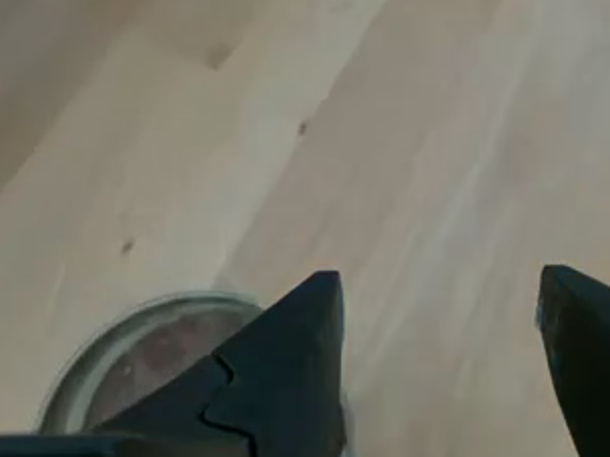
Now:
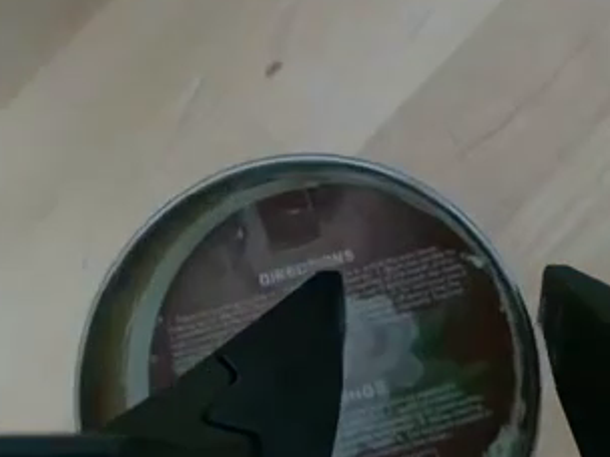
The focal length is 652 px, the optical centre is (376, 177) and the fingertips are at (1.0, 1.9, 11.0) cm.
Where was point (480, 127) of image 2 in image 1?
[296, 251]
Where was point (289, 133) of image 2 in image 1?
[150, 293]
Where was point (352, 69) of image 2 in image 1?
[189, 231]
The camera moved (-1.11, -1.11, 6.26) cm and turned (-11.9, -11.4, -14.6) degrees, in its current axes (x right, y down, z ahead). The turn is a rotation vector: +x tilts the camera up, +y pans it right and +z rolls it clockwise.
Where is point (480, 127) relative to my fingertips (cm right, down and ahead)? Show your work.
Match in image 1: (296, 251)
Lens distortion: small
Corrected for the turn = (296, 251) rotated by (11.9, 11.4, 14.6) degrees = (427, 110)
Shift in x = 427 − 480 = -53 px
Pixels from centre = 427 − 376 = 51 px
Depth = (focal length × move right − pixels from centre × move ahead) ÷ shift = (652 × (-1.11) − 51 × 6.26) ÷ (-53) = (-723.72 − 319.26) ÷ (-53) = -1042.98 ÷ (-53) = 19.7 cm
Right of the camera = (x − centre x) × depth ÷ focal length = (480 − 376) × 19.7 ÷ 652 = 3.1 cm
Down from the camera = (y − centre y) × depth ÷ focal length = (127 − 177) × 19.7 ÷ 652 = -1.5 cm
Offset = (right, down, depth) − fingertips = (3.1, -1.5, 19.7) − (1.0, 1.9, 11.0) = (2.1, -3.4, 8.7) cm
Between the fingers? no
